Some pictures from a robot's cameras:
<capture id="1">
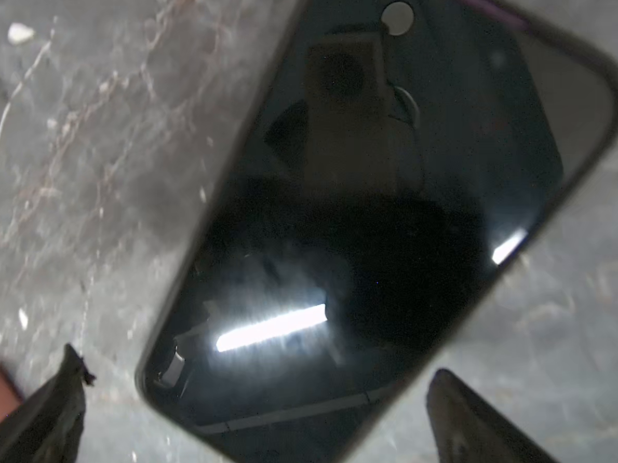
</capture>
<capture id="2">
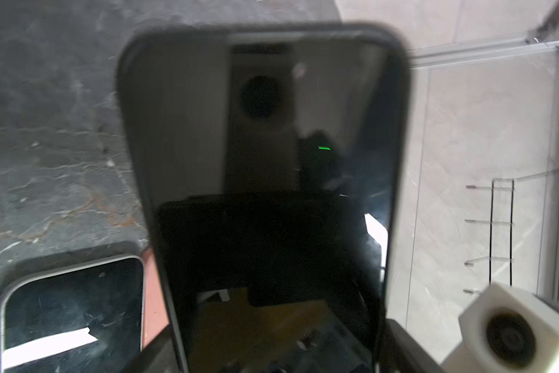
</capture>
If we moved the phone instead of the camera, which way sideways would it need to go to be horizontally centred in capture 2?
right

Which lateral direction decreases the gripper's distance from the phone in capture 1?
right

